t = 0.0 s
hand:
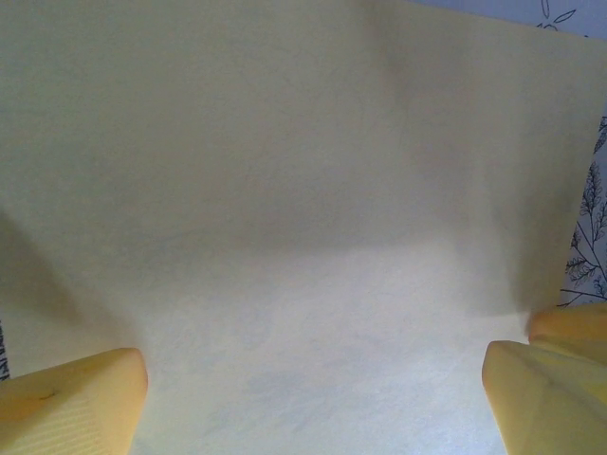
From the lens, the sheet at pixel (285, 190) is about 10.2cm away.
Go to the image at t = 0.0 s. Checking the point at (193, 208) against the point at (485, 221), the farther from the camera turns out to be the point at (485, 221).
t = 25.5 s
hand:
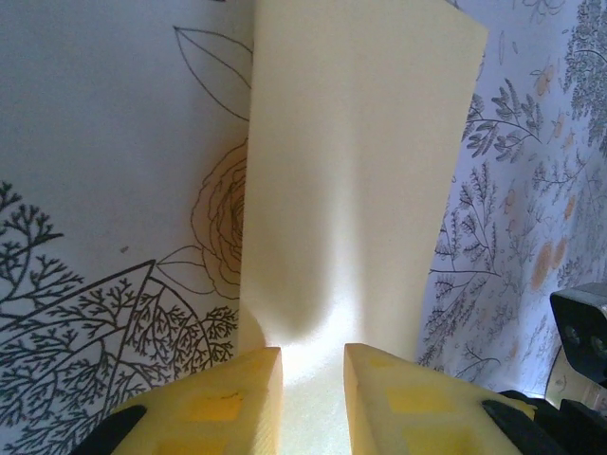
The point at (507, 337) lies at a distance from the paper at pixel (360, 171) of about 21.8cm.
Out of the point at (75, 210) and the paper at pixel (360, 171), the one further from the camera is the paper at pixel (360, 171).
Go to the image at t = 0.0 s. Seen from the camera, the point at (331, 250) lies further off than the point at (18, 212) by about 3.2cm.
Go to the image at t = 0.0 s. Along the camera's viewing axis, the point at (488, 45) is 11.4cm out.
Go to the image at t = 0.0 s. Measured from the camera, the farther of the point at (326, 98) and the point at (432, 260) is the point at (432, 260).
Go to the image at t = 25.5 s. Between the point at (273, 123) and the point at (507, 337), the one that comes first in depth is the point at (273, 123).
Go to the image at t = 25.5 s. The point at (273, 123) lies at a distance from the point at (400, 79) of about 5.0cm.
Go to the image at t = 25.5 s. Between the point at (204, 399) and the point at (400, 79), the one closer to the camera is the point at (204, 399).
